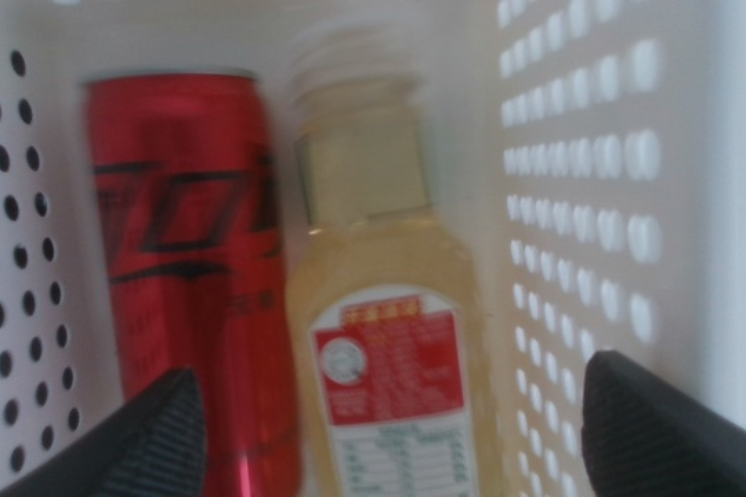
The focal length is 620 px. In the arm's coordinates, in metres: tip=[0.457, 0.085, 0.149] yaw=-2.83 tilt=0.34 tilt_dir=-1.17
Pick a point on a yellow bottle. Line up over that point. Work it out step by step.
Yellow bottle: pixel (384, 344)
Going straight down, the gripper lands at: (403, 344)
Offset right in the picture: about -0.005 m
Offset up in the picture: about 0.001 m
Picture right, in the arm's axes = (cos(yaw), sin(yaw)) = (cos(-2.83), sin(-2.83)) = (-0.952, -0.307)
Picture up, in the arm's axes = (-sin(yaw), cos(yaw)) = (0.307, -0.952)
Move = offset right * picture right + offset up * picture up = -0.005 * (-0.952, -0.307) + 0.001 * (0.307, -0.952) = (0.005, 0.001) m
Target = tip + move = (0.457, 0.085) + (0.005, 0.001) = (0.462, 0.086) m
Distance to move = sqrt(0.005^2 + 0.001^2) = 0.005 m
Lined up before moving (within 0.02 m)? 0.005 < 0.02, so yes
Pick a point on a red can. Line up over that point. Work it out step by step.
Red can: pixel (184, 262)
Going straight down, the gripper lands at: (403, 344)
Offset right in the picture: about -0.059 m
Offset up in the picture: about 0.025 m
Picture right, in the arm's axes = (cos(yaw), sin(yaw)) = (cos(-2.83), sin(-2.83)) = (-0.952, -0.307)
Picture up, in the arm's axes = (-sin(yaw), cos(yaw)) = (0.307, -0.952)
Move = offset right * picture right + offset up * picture up = -0.059 * (-0.952, -0.307) + 0.025 * (0.307, -0.952) = (0.064, -0.006) m
Target = tip + move = (0.457, 0.085) + (0.064, -0.006) = (0.521, 0.079) m
Distance to move = sqrt(0.064^2 + (-0.006)^2) = 0.064 m
Lined up before moving (within 0.02 m)? 0.064 >= 0.02, so no
